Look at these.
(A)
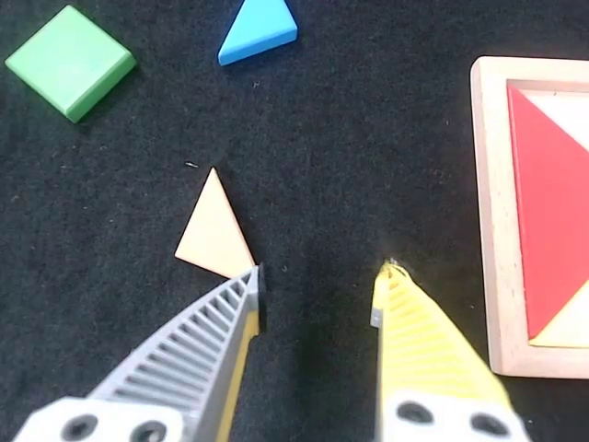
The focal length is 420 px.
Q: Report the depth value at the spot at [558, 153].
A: 156 mm
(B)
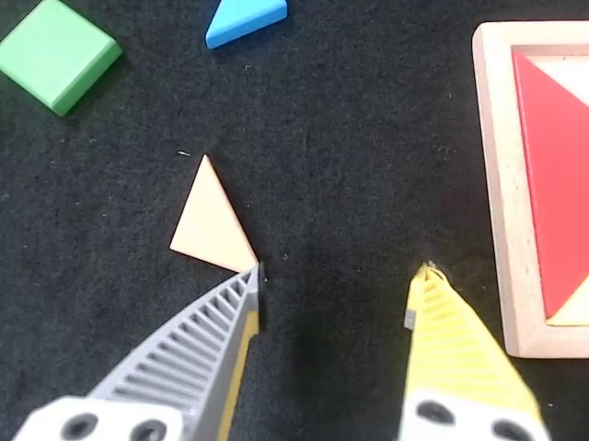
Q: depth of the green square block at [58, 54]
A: 155 mm
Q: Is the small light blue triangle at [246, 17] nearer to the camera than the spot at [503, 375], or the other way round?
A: the spot at [503, 375]
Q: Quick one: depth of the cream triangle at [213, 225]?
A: 141 mm
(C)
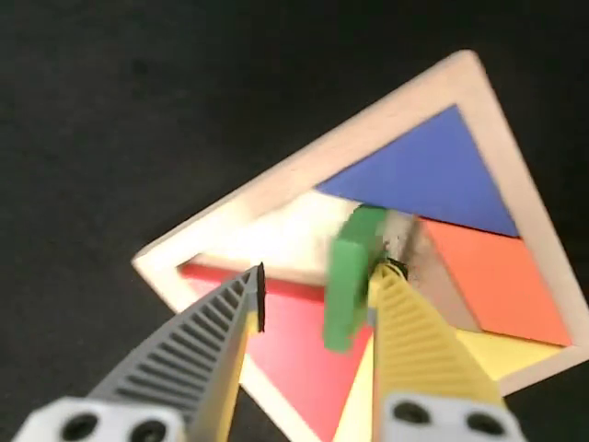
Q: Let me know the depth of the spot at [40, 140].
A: 123 mm
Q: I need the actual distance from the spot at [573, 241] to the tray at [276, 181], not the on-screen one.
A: 97 mm
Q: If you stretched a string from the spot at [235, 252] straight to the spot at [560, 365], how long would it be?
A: 120 mm
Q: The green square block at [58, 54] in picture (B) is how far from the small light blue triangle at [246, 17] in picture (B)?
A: 71 mm
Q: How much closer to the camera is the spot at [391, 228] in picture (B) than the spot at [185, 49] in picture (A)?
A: 24 mm
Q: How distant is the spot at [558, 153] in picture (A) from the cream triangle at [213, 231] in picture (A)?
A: 130 mm
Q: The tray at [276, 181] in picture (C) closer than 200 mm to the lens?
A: yes
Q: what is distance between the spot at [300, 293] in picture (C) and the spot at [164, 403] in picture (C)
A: 67 mm
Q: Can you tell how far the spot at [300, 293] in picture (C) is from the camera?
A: 138 mm
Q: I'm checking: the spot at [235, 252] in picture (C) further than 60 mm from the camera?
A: yes
